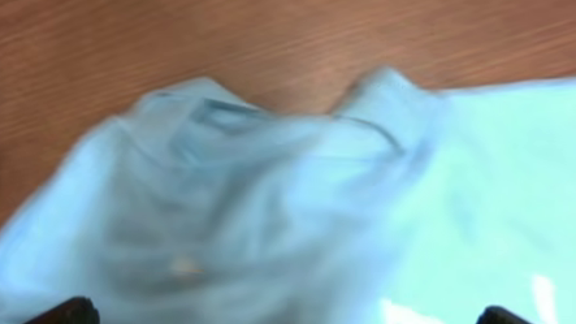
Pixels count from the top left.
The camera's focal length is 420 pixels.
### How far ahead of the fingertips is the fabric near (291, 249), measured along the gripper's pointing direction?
12.0 centimeters

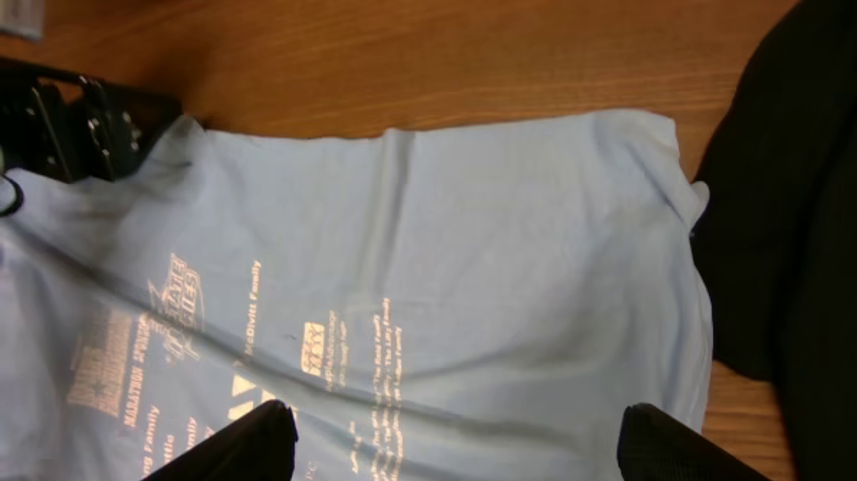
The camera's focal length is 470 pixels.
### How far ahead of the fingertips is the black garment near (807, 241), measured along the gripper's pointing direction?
19.8 centimeters

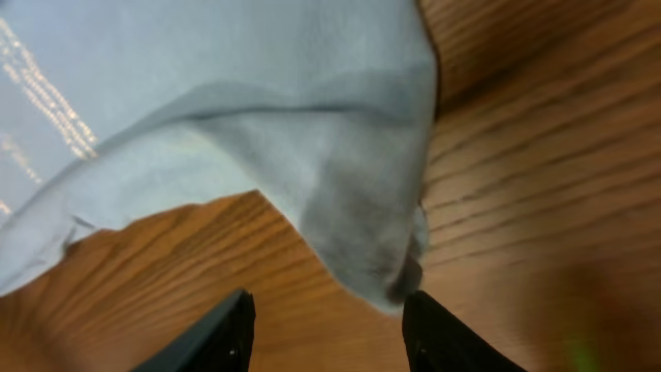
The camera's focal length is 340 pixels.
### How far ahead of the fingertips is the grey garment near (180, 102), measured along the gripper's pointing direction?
8.1 centimeters

